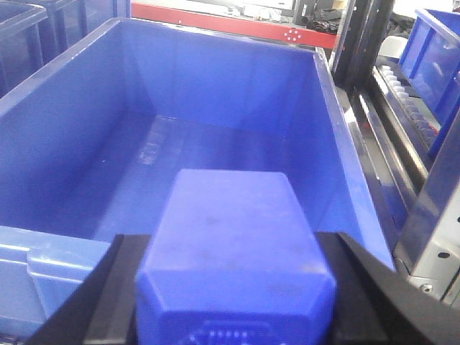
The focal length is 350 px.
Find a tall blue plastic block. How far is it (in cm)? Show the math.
Pixel: (233, 271)
Edge pixels: (144, 257), (323, 257)
Size in the image = 323 - 144 = 179 px
True size: about 3.7 cm
Depth = focal length * true size / size in the image = 350 * 3.7 / 179 = 7.2 cm
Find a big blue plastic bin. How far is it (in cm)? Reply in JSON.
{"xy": [430, 59], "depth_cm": 87.7}
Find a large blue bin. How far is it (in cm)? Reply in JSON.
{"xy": [146, 100], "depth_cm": 66.3}
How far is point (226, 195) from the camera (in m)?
0.098
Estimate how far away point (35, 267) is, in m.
0.229
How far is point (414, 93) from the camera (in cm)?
92.8
